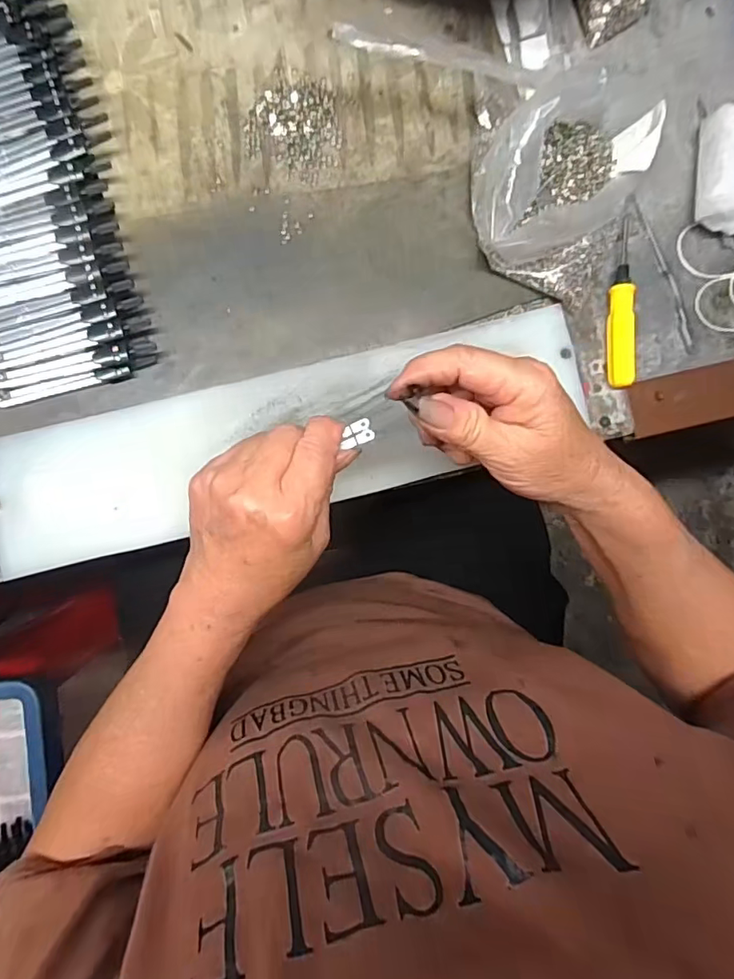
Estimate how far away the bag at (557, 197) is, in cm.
34.9
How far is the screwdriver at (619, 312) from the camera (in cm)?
36.4
